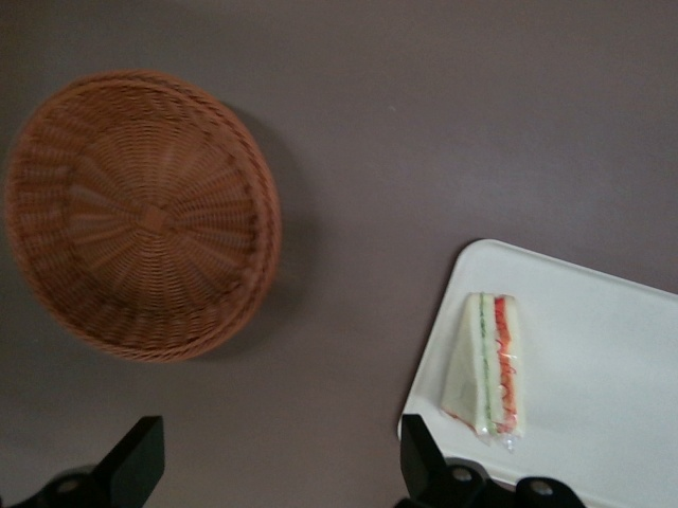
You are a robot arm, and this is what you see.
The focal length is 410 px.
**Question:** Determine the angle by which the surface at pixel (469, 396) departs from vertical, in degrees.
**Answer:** 0°

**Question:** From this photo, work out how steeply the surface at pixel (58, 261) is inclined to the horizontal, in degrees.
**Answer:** 53°

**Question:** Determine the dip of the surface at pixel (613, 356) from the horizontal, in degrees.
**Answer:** 0°

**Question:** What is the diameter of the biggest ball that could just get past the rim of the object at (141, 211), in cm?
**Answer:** 27.1 cm

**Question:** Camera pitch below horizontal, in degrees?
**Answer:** 81°

